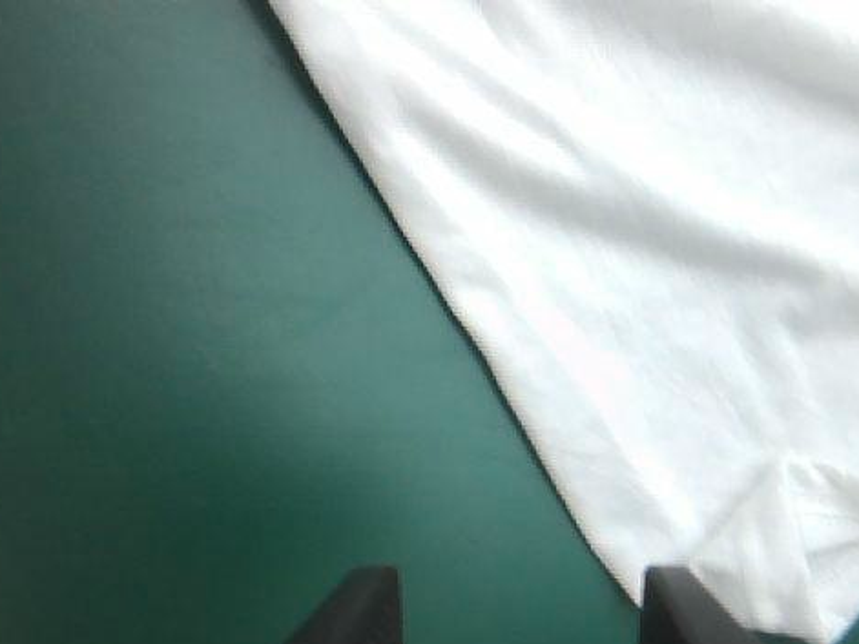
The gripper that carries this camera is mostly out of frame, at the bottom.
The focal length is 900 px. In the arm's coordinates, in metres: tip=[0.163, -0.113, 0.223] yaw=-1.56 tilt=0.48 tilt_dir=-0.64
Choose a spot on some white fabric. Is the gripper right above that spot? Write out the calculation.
White fabric: pixel (768, 256)
Spot straight below the gripper: (373, 511)
Gap right in the picture ~ 0.132 m
Gap up in the picture ~ 0.077 m
Picture right, in the arm's axes = (cos(yaw), sin(yaw)) = (cos(-1.56), sin(-1.56)) = (0.011, -1.000)
Picture up, in the arm's axes = (-sin(yaw), cos(yaw)) = (1.000, 0.011)
Move = gap right * picture right + gap up * picture up = 0.132 * (0.011, -1.000) + 0.077 * (1.000, 0.011) = (0.078, -0.131) m
New position = tip + move = (0.163, -0.113) + (0.078, -0.131) = (0.241, -0.244) m
Distance to move = sqrt(0.078**2 + (-0.131)**2) = 0.152 m
Lined up (within 0.02 m)? 0.152 >= 0.02, so no
